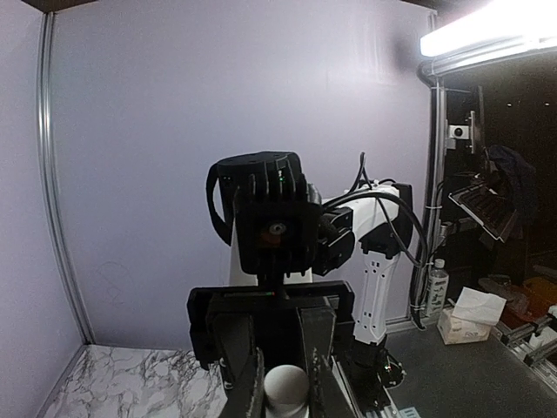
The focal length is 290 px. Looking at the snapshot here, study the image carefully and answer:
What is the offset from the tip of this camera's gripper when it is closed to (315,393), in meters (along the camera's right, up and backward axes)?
(0.008, 0.001, 0.018)

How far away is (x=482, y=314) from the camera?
0.63 meters

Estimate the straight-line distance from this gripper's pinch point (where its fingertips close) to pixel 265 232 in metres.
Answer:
0.06

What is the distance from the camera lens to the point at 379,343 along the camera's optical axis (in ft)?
1.76

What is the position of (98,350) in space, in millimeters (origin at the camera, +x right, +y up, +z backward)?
(-529, -387, -664)

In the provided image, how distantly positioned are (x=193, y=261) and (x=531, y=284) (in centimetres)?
175.8

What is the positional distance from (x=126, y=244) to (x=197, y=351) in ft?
2.02

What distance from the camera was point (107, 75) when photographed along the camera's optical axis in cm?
57.1

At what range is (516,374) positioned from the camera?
511mm

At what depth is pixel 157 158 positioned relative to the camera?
639 millimetres

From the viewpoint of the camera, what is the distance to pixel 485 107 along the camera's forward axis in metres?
0.52

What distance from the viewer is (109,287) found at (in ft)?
2.30

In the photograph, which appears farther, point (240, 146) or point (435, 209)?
point (435, 209)

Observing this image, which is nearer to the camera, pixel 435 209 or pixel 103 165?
pixel 103 165

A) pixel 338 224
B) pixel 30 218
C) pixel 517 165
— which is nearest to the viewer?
pixel 338 224

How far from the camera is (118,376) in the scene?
58.2cm

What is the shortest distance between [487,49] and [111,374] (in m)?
1.11

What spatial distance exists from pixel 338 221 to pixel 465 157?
0.60 meters

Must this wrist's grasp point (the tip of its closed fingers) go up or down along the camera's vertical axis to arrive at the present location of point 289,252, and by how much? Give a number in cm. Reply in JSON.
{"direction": "up", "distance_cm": 3.6}

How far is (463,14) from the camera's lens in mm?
406

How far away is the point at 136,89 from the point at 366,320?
28.08 inches

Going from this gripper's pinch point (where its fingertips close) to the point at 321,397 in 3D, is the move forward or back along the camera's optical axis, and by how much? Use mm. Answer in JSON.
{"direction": "back", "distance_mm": 26}

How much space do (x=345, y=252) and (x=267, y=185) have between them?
0.20 metres

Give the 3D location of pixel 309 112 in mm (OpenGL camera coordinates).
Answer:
(59, 236, -653)

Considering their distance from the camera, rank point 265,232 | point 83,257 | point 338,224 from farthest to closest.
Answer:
point 83,257
point 338,224
point 265,232

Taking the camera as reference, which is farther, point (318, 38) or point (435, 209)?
point (435, 209)

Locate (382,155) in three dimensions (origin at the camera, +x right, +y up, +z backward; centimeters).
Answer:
(24.6, 14.8, -69.6)
